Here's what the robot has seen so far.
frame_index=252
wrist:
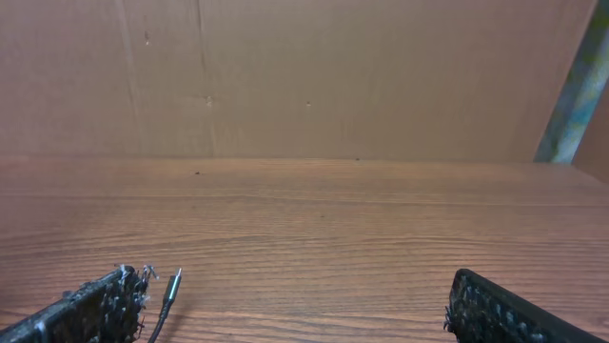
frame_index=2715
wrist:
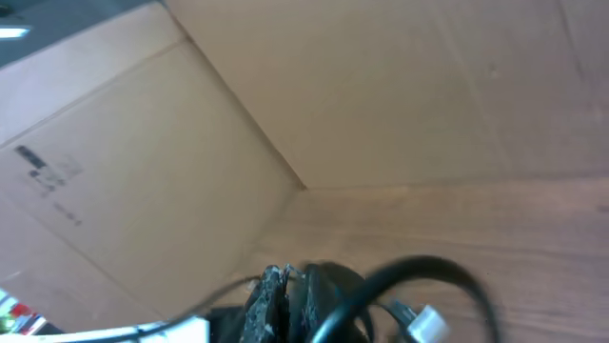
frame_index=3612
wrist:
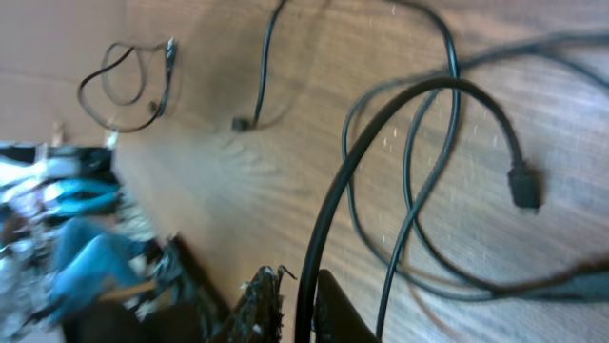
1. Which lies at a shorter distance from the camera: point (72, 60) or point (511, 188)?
Point (511, 188).
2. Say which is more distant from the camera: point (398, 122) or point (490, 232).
Point (398, 122).
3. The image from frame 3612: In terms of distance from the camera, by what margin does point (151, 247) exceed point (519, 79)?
About 1809 mm.
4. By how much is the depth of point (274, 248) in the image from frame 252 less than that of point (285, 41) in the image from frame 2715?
328 mm.
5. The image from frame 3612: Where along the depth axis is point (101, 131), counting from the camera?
About 718 mm.
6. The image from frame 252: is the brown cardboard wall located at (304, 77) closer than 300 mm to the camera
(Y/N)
N.
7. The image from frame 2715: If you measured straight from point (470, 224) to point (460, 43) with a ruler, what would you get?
About 322 mm.
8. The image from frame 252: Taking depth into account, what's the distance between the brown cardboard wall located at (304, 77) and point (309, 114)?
About 70 mm.
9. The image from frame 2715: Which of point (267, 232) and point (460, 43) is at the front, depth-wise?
Point (460, 43).
